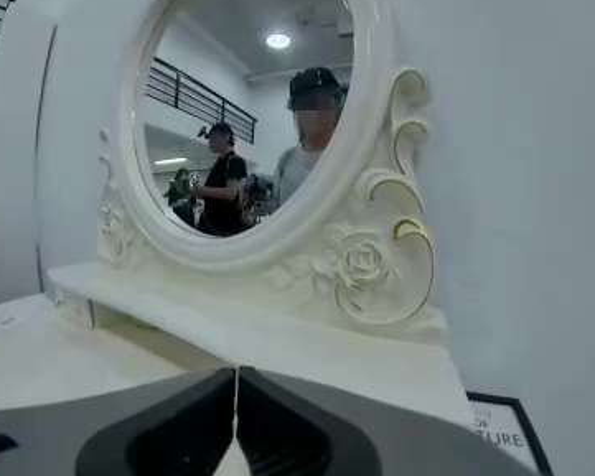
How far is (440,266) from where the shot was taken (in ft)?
0.989

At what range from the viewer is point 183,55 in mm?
418

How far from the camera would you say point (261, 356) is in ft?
0.817

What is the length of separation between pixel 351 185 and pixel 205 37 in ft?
1.396

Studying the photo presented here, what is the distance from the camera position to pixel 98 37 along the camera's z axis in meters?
0.491

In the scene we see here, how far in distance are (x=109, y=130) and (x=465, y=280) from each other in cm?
69.5

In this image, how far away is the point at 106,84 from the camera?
481mm

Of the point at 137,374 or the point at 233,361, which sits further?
the point at 137,374

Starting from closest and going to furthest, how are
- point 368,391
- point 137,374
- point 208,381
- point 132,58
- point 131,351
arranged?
point 208,381 → point 368,391 → point 137,374 → point 131,351 → point 132,58

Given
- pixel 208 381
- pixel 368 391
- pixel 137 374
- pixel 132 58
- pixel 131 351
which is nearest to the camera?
pixel 208 381

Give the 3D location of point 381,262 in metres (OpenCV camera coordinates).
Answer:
(0.099, 0.028, 0.293)

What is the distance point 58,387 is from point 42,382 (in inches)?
1.21

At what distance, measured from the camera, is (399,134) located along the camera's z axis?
0.281m

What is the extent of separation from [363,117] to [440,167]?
10.9 cm

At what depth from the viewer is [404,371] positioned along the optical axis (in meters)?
0.246

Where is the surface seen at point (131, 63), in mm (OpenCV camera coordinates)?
(-349, -402, 412)

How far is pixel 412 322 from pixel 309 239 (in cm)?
16.7

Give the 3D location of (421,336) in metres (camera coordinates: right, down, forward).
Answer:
(0.159, 0.121, 0.297)

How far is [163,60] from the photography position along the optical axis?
16.98 inches

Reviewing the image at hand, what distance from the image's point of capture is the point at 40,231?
27.28 inches

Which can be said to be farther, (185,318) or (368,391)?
(185,318)

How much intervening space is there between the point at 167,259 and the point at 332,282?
0.294 meters

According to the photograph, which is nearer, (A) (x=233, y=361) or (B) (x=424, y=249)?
(A) (x=233, y=361)
